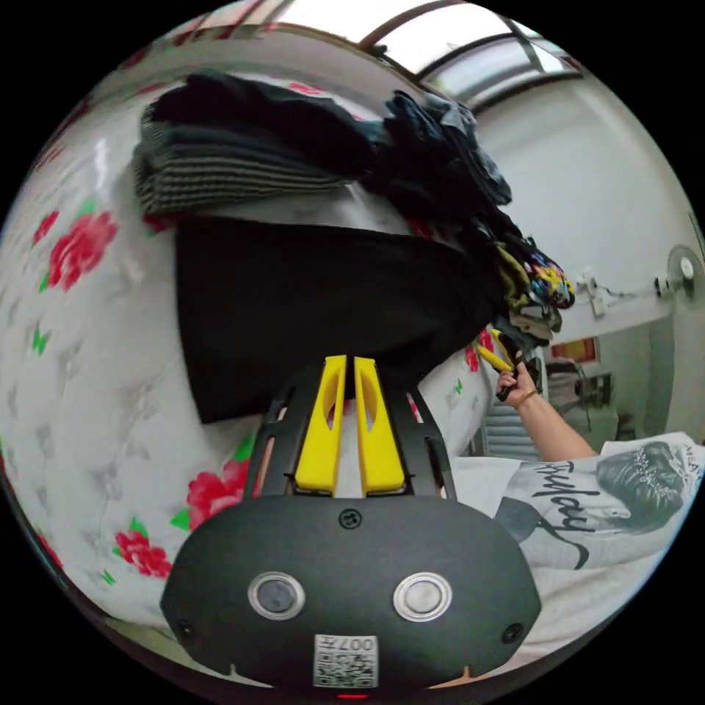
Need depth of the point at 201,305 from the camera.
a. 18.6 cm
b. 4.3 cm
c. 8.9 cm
a

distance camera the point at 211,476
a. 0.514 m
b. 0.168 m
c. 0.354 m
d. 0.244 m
b

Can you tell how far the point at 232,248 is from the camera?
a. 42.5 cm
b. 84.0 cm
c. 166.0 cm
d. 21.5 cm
d

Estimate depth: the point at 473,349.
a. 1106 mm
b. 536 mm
b

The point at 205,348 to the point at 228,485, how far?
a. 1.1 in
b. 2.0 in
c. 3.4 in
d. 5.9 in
d

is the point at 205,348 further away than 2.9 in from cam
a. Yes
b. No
a

